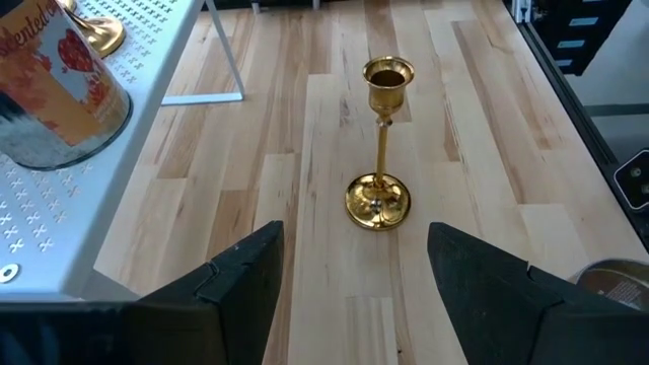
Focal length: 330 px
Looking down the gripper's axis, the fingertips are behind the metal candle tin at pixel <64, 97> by 8.1cm.
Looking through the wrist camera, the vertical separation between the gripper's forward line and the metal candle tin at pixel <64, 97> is 4.0cm up.
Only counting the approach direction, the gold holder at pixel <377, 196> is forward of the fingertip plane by 20.6cm.
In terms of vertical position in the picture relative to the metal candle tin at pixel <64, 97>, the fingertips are further down.
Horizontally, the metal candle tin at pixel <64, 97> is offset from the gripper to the left.
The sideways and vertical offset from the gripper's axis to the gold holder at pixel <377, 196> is 3.9cm to the right and 6.6cm down.
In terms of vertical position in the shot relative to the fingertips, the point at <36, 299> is further down.
